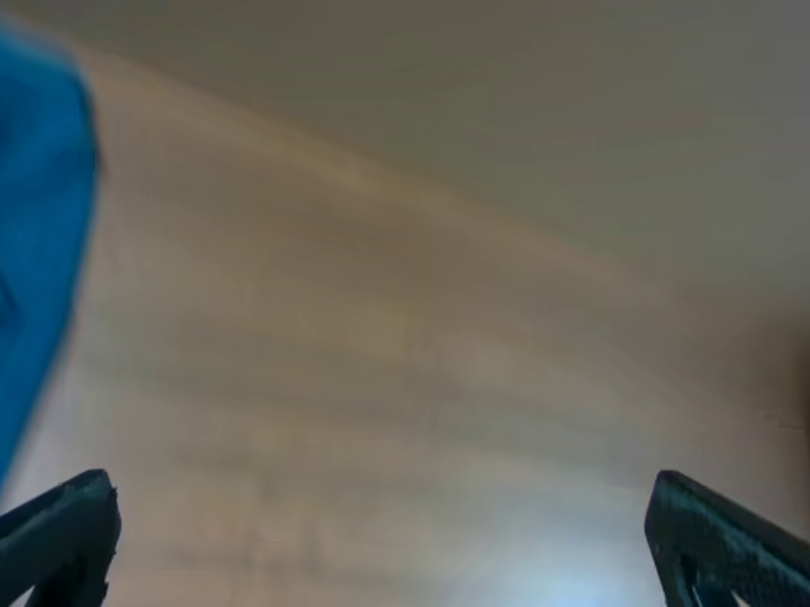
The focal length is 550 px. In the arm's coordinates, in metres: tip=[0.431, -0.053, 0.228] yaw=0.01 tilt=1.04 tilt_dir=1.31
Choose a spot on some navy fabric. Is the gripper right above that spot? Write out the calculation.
Navy fabric: at (17, 203)
Going straight down, the gripper lands at: (197, 578)
Offset right in the image ~ -0.141 m
Offset up in the image ~ 0.196 m
Image right, in the arm's axes = (cos(yaw), sin(yaw)) = (cos(0.01), sin(0.01)) = (1.000, 0.010)
Image up, in the arm's axes = (-sin(yaw), cos(yaw)) = (-0.010, 1.000)
Move = offset right * image right + offset up * image up = -0.141 * (1.000, 0.010) + 0.196 * (-0.010, 1.000) = (-0.143, 0.195) m
New position = tip + move = (0.431, -0.053) + (-0.143, 0.195) = (0.288, 0.142) m
Distance to move = sqrt((-0.143)**2 + 0.195**2) = 0.242 m
Lined up (within 0.02 m)? 0.242 >= 0.02, so no
